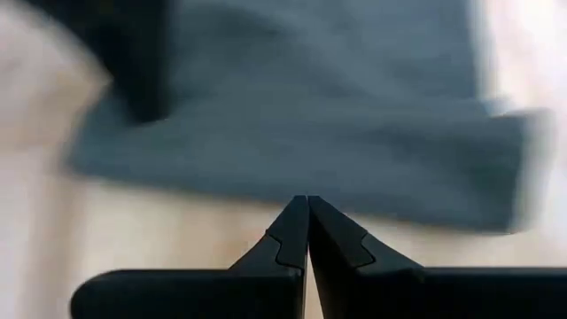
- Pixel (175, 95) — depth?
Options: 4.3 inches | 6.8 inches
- 6.8 inches
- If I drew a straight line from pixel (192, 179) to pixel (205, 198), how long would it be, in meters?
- 0.012 meters
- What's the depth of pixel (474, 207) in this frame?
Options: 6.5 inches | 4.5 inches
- 6.5 inches
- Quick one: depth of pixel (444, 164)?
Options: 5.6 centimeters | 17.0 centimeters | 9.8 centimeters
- 17.0 centimeters
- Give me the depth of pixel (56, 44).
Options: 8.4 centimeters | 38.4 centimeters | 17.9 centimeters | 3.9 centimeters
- 17.9 centimeters
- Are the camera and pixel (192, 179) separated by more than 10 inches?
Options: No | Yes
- No
